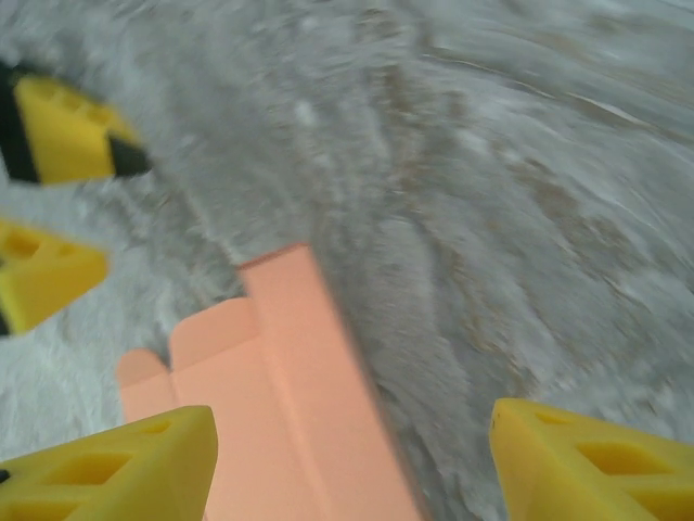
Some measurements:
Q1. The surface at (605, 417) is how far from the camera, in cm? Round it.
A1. That's 27 cm.

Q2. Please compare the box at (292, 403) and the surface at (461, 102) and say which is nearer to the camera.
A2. The box at (292, 403) is closest.

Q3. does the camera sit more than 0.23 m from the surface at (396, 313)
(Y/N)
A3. Y

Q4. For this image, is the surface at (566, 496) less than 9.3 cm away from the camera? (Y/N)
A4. Y

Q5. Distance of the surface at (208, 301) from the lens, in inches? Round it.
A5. 13 in, roughly.

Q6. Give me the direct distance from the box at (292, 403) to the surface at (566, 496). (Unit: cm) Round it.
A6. Roughly 15 cm in a straight line.

